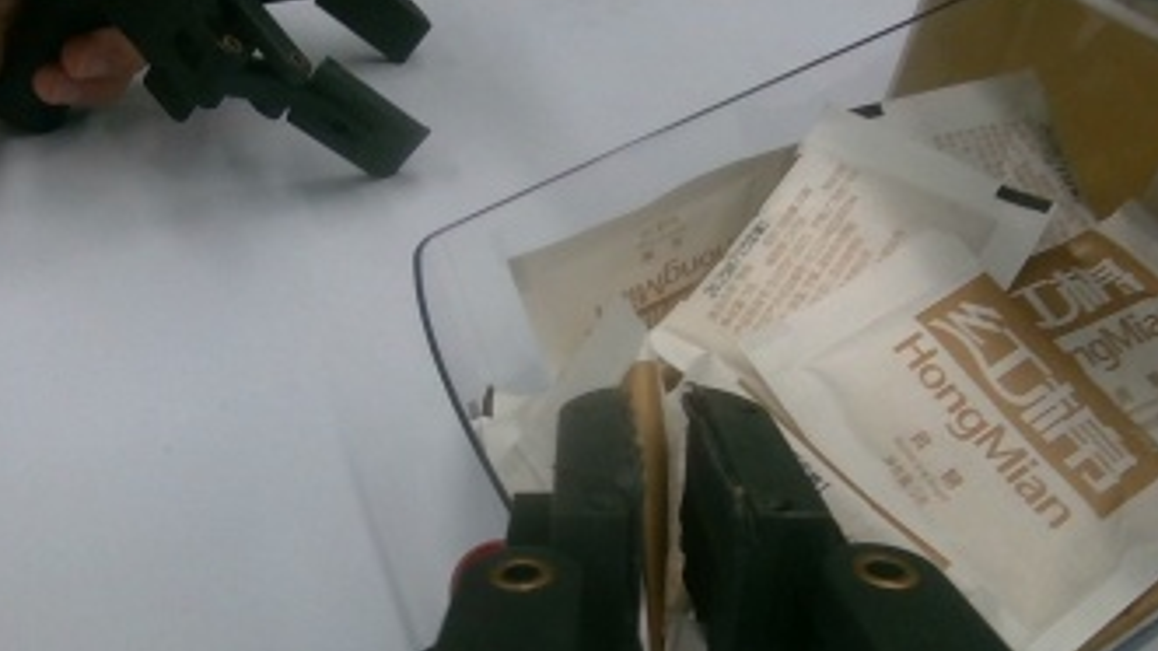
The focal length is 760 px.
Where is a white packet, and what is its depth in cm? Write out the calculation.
Location: (956, 414)
Edges: (841, 292), (1138, 594)
Size in the image = √((1138 - 841)² + (594 - 292)²) = 424 px
Real size ≈ 6.5 cm
Distance = focal length × real size / size in the image = 760 × 6.5 / 424 = 11.7 cm
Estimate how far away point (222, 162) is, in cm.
25.8
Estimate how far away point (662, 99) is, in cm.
30.0
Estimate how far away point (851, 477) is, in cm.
11.9
